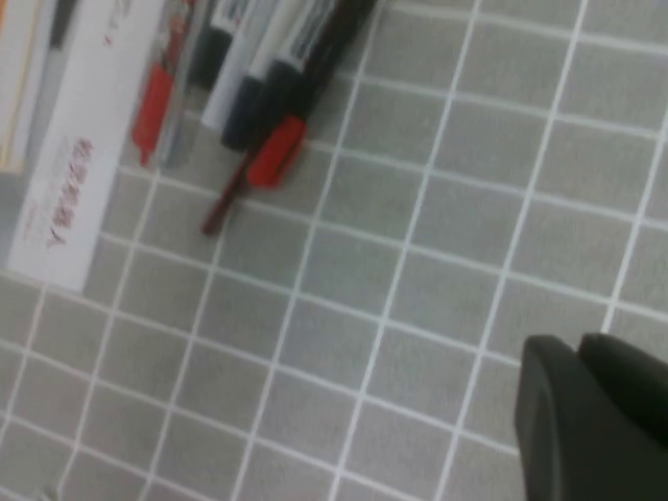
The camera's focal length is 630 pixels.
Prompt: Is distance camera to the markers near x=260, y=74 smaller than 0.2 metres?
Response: no

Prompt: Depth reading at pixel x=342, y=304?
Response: 0.316 metres

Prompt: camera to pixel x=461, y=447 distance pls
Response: 0.297 metres

